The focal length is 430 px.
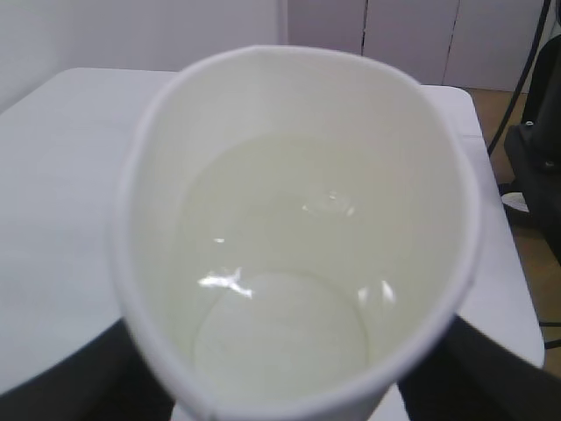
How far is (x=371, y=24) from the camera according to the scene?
2.092 meters

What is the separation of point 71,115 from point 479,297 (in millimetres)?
504

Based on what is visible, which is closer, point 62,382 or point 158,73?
point 62,382

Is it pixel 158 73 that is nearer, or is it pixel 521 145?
pixel 521 145

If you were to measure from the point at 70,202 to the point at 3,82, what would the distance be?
0.886 feet

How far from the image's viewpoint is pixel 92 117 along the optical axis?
1.783ft

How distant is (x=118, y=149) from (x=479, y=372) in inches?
18.65

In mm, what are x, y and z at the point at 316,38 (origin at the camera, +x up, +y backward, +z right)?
(792, -2167, 178)

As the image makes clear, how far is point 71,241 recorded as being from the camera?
0.369 m

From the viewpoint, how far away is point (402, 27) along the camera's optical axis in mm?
2075

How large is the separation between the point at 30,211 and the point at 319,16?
195.8 centimetres

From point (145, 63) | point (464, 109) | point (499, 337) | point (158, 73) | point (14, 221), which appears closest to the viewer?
point (499, 337)

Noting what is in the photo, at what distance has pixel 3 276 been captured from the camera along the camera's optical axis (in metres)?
0.341

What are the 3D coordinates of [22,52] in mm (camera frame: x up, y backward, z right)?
(195, -588, -349)

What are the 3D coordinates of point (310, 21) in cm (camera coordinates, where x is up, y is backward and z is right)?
(85.6, -212.0, 14.8)

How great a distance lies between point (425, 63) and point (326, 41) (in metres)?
0.507

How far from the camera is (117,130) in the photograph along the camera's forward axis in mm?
518

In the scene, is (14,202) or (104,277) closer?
(104,277)

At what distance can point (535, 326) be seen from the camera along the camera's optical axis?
11.67 inches

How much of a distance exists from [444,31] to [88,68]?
1850mm

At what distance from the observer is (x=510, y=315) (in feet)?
1.001

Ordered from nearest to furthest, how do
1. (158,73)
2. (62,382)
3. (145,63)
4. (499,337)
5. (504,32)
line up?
(62,382), (499,337), (158,73), (145,63), (504,32)

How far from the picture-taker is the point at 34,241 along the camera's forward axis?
0.371 m
